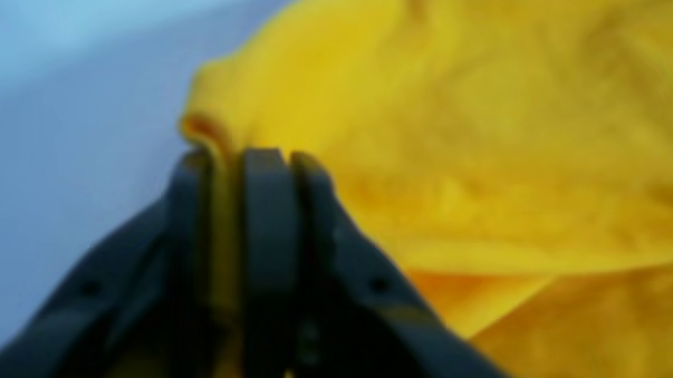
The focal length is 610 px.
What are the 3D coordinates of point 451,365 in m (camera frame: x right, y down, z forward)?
(0.013, 0.020, 0.071)

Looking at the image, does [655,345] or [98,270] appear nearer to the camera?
[98,270]

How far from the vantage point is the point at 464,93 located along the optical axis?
0.16 m

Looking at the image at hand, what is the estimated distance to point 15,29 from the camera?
20.2cm

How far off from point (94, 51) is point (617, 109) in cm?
15.6

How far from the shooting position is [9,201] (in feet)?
0.66

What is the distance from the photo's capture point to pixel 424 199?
15.9 cm

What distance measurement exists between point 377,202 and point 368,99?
26mm

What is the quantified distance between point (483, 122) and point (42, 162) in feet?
0.47

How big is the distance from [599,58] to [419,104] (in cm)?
4.5

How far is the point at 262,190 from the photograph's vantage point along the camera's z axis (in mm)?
96

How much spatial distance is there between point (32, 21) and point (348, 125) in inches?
4.88

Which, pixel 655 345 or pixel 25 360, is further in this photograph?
pixel 655 345

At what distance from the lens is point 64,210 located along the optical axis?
0.645ft

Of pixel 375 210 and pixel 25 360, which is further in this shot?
pixel 375 210

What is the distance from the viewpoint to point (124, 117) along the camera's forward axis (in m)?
0.20

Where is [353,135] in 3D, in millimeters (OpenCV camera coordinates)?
(3, -13, 158)

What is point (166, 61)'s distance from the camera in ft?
0.64

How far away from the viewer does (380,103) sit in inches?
6.27

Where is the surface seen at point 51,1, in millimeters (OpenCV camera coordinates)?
(-98, -65, 200)

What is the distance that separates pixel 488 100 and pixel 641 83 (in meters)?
0.04
